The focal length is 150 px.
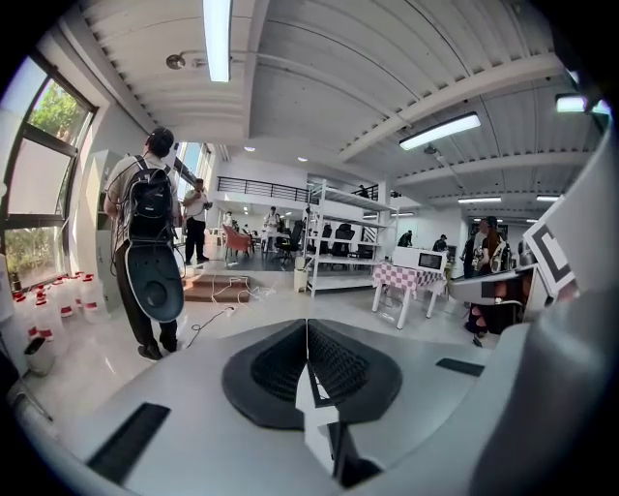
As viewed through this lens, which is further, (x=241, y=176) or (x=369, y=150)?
(x=241, y=176)

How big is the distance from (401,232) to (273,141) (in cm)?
575.0

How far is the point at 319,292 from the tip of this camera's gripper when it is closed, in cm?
264.5

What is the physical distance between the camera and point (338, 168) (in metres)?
2.90

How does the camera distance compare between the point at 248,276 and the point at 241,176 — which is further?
the point at 241,176

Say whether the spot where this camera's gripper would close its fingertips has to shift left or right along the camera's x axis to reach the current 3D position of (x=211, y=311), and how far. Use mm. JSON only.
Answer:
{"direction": "left", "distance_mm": 1182}

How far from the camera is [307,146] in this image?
8.340 feet

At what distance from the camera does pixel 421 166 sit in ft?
8.14

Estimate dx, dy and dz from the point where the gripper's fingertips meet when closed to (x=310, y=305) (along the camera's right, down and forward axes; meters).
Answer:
(0.066, 0.776, 1.995)

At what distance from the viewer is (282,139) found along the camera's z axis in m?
2.36

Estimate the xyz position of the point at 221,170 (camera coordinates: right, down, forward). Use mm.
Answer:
(-3416, -3230, 5040)

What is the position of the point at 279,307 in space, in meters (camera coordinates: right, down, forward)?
(-0.376, 0.799, 1.940)

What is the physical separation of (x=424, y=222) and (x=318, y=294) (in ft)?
17.17

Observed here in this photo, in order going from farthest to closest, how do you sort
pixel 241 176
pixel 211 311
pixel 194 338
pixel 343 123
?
pixel 241 176 > pixel 343 123 > pixel 211 311 > pixel 194 338

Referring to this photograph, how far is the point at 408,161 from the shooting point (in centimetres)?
247.0

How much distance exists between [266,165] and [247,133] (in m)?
3.84

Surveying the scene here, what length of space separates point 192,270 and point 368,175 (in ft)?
13.95

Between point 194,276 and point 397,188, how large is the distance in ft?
16.99

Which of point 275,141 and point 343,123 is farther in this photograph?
point 275,141

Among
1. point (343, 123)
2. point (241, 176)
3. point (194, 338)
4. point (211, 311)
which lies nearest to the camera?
point (194, 338)

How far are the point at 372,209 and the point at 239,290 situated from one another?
10.887 feet

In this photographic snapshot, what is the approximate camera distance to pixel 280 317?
1.71m

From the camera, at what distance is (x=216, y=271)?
232.1 centimetres

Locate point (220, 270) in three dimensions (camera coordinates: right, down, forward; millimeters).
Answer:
(-1532, 365, 2376)

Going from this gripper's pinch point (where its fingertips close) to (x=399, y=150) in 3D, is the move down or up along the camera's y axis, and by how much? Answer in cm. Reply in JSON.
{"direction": "up", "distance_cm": 197.1}

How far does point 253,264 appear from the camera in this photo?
10.045 ft

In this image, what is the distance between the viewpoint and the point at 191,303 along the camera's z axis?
1.60 m
